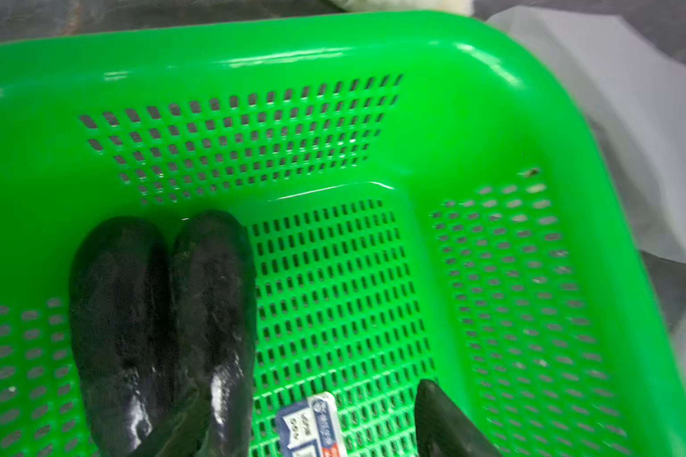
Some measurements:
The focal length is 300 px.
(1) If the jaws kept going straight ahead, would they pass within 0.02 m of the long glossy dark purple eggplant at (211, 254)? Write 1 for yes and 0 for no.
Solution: 0
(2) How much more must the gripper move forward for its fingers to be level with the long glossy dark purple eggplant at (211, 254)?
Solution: 60 mm
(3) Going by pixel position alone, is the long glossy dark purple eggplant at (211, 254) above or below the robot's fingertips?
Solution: above
